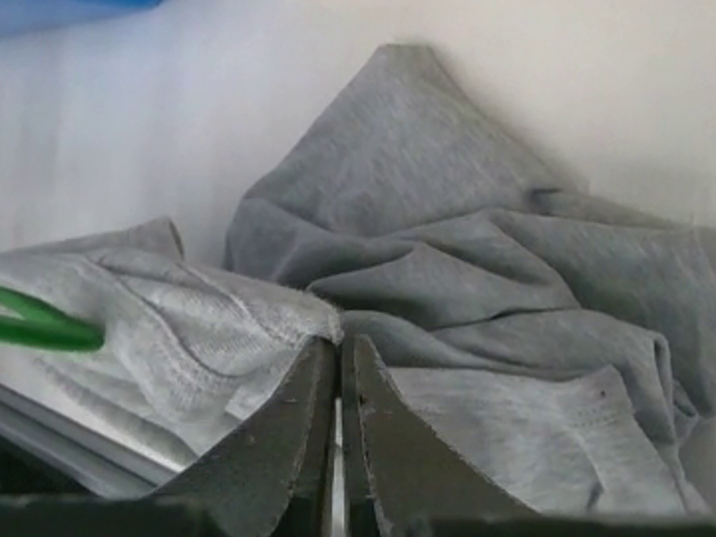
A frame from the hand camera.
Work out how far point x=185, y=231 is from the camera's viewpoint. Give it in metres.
0.447 metres.

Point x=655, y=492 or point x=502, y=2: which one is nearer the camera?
Point x=655, y=492.

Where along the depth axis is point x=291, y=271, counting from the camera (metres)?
0.333 metres.

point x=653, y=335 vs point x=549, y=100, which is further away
Point x=549, y=100.

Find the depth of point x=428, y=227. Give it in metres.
0.297 metres.

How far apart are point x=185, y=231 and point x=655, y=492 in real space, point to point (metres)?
0.296 metres.

